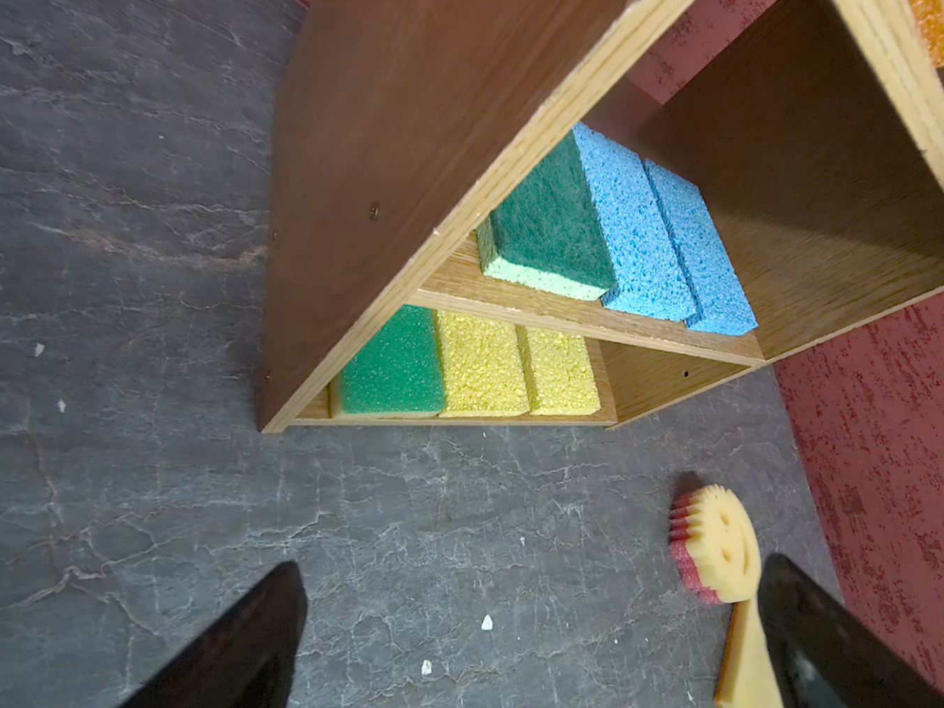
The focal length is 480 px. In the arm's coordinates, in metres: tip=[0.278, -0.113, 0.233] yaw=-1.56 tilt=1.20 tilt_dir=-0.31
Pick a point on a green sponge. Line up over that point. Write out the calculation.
Green sponge: pixel (539, 239)
Going straight down, the gripper lands at: (238, 647)
Error right in the image ≈ 0.033 m
Error up in the image ≈ 0.133 m
Image right, in the arm's axes = (cos(yaw), sin(yaw)) = (cos(-1.56), sin(-1.56)) = (0.011, -1.000)
Image up, in the arm's axes = (-sin(yaw), cos(yaw)) = (1.000, 0.011)
Move = error right × image right + error up × image up = 0.033 × (0.011, -1.000) + 0.133 × (1.000, 0.011) = (0.133, -0.032) m
Goal = tip + move = (0.278, -0.113) + (0.133, -0.032) = (0.411, -0.145) m
Length of the move = √(0.133² + (-0.032)²) = 0.137 m
Lined up already (within 0.02 m)? 0.137 ≥ 0.02, so no
